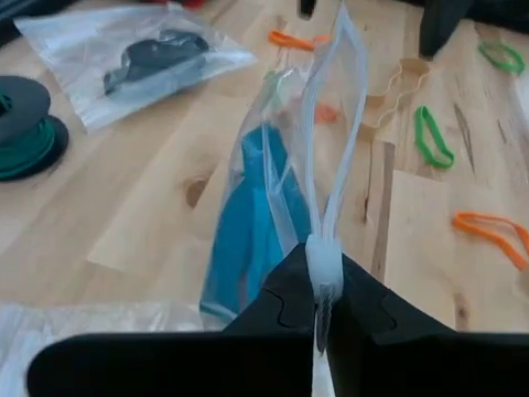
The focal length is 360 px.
How close are the fingertips to the spool at (0, 136), distance-wise?
A: 21.7cm
B: 46.2cm
C: 98.1cm
D: 10.2cm

A

how far left right up down to get on the bag at (125, 54)
A: right by 14.9cm and up by 7.0cm
B: left by 14.9cm and up by 7.0cm
C: right by 14.9cm and down by 7.0cm
D: left by 14.9cm and down by 7.0cm

B

Along the approach direction, how far is the bag at (125, 54) past the fingertips?
A: 61.2cm
B: 23.0cm
C: 37.5cm

B

